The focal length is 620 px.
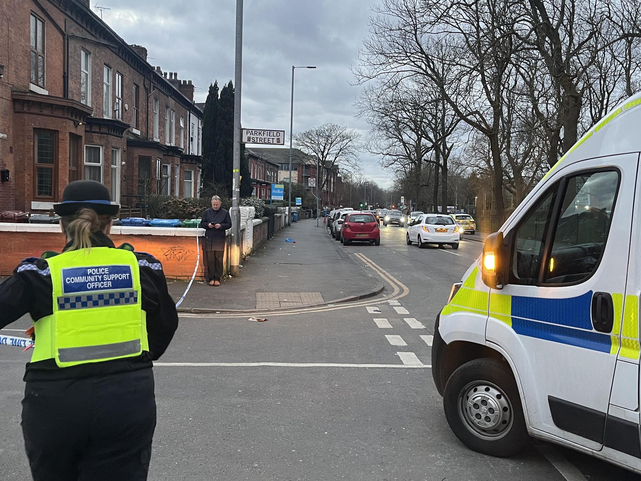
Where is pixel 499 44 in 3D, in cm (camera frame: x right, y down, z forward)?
(589, -644, 2016)

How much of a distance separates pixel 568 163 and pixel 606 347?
3.84 feet

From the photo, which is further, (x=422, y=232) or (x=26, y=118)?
(x=422, y=232)

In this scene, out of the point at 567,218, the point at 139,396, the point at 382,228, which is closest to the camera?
the point at 139,396

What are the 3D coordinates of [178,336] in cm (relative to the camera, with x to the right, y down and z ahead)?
(-187, 127, 819)

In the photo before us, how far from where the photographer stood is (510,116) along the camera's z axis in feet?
96.2

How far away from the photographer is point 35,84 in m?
20.3

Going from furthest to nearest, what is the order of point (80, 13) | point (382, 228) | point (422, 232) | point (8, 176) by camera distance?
point (382, 228) > point (422, 232) > point (80, 13) > point (8, 176)

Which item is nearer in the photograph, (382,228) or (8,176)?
(8,176)

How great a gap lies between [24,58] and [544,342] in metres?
19.8

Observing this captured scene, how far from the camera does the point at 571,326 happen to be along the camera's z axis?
3.57 m

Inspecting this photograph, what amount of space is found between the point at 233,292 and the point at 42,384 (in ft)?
32.0

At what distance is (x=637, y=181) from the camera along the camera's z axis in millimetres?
3271

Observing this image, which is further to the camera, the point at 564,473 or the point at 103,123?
the point at 103,123

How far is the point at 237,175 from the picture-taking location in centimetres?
1386

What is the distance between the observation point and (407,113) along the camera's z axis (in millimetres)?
48649

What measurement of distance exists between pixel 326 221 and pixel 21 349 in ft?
139

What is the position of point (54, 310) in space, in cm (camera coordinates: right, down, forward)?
(-101, 27, 238)

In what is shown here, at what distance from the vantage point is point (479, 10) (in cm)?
2144

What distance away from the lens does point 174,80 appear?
145 feet

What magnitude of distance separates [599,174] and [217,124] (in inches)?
1243

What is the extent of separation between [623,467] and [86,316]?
301cm

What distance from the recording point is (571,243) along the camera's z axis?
12.3 ft
